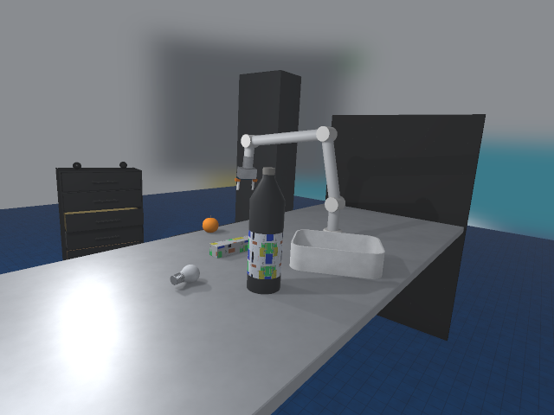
Question: Could you estimate how far the box at 228,246 is from the camera? Answer in a sentence.
Answer: The distance from the camera to the box at 228,246 is 108.5 cm.

Question: Depth reading at the bulb at 186,275? Answer in a sentence.
Answer: The z-distance from the camera to the bulb at 186,275 is 84.4 cm.

Question: Quick one: the bottle at 266,235 or the surface at 295,258, which is farther out from the camera? Answer in a sentence.
Answer: For the surface at 295,258 versus the bottle at 266,235, the deeper object is the surface at 295,258.

Question: camera to the surface at 402,237 longer than camera to the bin at 337,258? (Y/N)
Answer: Y

Question: Check if the surface at 274,145 is closer to camera than the surface at 192,277. (Y/N)
Answer: N

